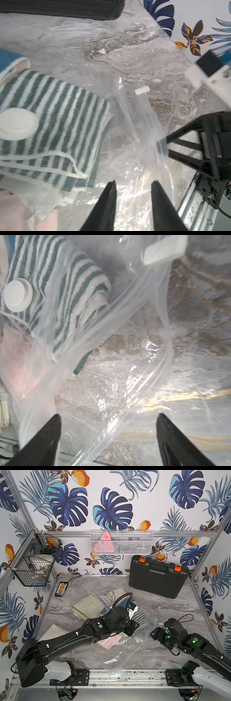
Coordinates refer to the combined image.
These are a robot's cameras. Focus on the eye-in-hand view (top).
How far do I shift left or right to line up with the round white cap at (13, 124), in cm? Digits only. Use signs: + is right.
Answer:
-17.2
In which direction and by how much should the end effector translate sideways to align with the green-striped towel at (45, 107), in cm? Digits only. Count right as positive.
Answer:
-15.2
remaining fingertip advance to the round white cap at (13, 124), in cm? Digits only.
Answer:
10.2
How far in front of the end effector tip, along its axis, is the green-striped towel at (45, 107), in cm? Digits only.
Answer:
14.6
